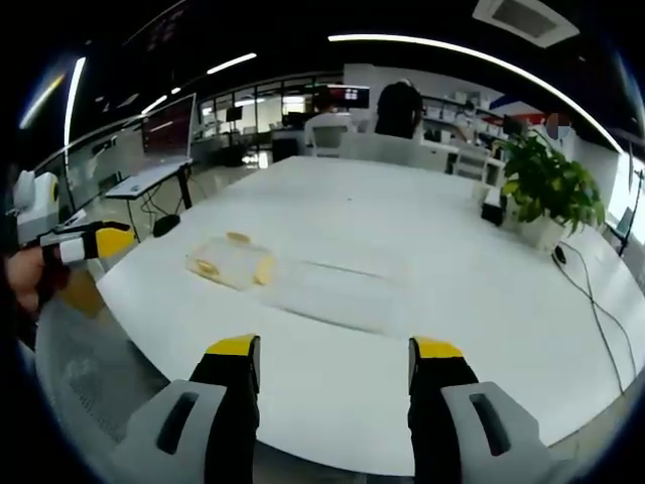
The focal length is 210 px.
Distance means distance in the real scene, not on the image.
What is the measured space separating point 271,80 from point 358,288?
21.330 ft

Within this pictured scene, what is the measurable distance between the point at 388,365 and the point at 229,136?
574.8 cm

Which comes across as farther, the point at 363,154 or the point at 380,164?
the point at 363,154

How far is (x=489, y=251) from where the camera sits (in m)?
0.400

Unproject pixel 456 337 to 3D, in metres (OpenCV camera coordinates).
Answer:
(0.169, 0.126, 0.236)

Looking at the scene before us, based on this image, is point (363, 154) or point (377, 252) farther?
point (363, 154)

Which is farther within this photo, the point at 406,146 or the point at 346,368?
the point at 406,146

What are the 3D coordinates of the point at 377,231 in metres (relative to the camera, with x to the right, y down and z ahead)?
(0.100, -0.030, 0.464)

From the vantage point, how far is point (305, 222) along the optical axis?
1.626 feet

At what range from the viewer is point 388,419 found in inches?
6.22

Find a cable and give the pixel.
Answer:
(595, 304)

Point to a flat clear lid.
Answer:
(338, 287)

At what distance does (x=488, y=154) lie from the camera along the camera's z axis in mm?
2224

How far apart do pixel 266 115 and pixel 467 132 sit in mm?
5306

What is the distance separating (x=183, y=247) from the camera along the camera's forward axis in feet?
1.330

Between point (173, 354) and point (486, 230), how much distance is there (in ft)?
2.388

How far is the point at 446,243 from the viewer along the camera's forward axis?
16.76 inches

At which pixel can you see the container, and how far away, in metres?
(232, 261), 0.368 metres

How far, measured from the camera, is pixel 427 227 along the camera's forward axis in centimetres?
48.3

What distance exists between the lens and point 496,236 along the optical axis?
45.8 centimetres
